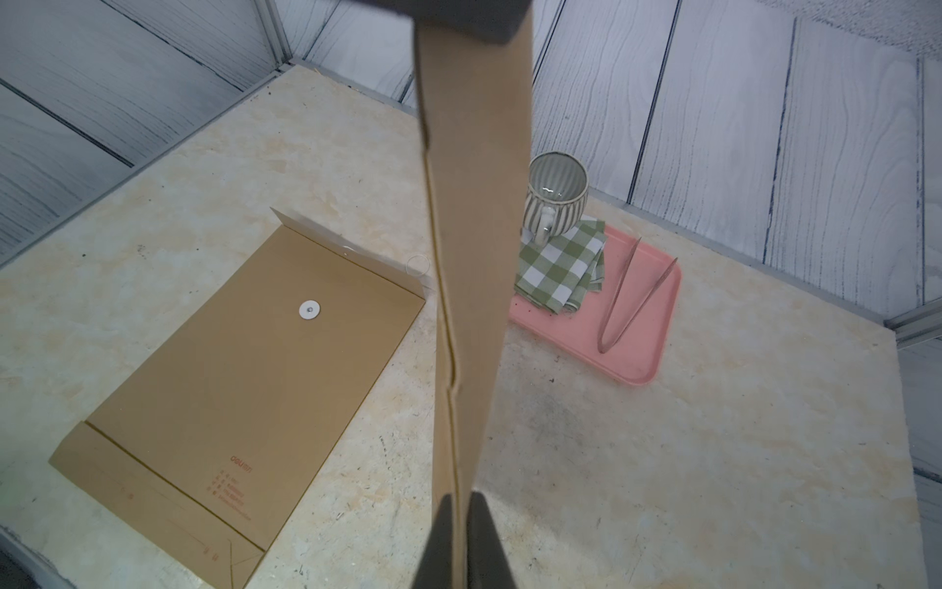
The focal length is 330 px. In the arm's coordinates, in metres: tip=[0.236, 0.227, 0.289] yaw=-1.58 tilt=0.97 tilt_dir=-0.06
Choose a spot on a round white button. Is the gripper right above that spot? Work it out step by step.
Round white button: at (309, 310)
Where the gripper would land: (466, 500)
Offset right in the image ≈ -0.178 m
Offset up in the image ≈ 0.200 m
Image right, in the arm's axes = (cos(yaw), sin(yaw)) = (cos(-1.58), sin(-1.58)) = (-0.009, -1.000)
Image up, in the arm's axes = (-sin(yaw), cos(yaw)) = (1.000, -0.009)
Move = offset right · image right + offset up · image up = -0.178 · (-0.009, -1.000) + 0.200 · (1.000, -0.009) = (0.202, 0.176) m
Goal = tip + move = (0.236, 0.227) + (0.202, 0.176) = (0.438, 0.403) m
Length of the move = √(0.202² + 0.176²) = 0.268 m
Lined up (within 0.02 m)? 0.268 ≥ 0.02, so no
